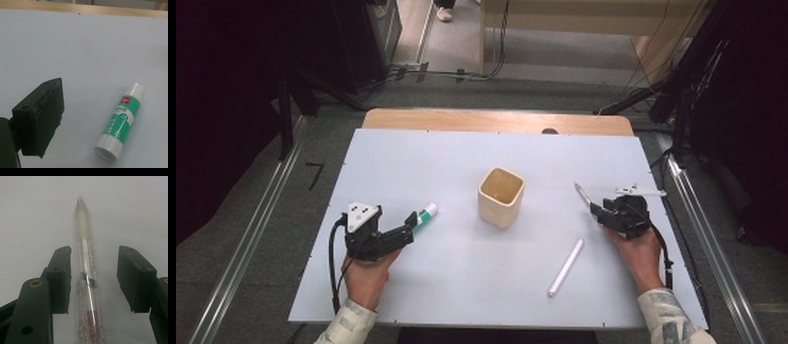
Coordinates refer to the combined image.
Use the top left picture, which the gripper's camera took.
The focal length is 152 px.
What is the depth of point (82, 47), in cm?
27.0
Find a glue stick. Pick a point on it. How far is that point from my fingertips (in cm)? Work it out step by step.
Where the fingertips would meet: pixel (121, 92), depth: about 11.2 cm
Glue stick: pixel (120, 121), depth: about 15.7 cm
Ahead = object depth - fingertip depth = 15.7 - 11.2 = 4.5 cm
Right of the fingertips: about 0.3 cm
Down from the fingertips: about 3.2 cm
Total distance = sqrt(ahead^2 + right^2 + down^2) = sqrt(4.5^2 + 0.3^2 + 3.2^2) = 5.5 cm
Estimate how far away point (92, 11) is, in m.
0.421
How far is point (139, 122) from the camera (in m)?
0.188
